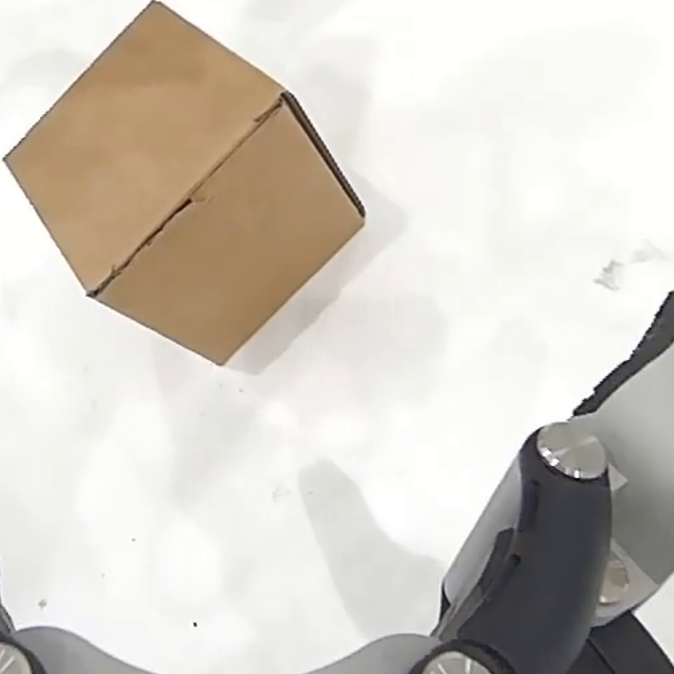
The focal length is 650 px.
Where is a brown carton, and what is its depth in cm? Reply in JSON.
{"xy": [183, 183], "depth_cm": 18.4}
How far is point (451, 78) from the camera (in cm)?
25.2
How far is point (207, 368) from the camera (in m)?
0.254
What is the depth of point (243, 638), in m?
0.209
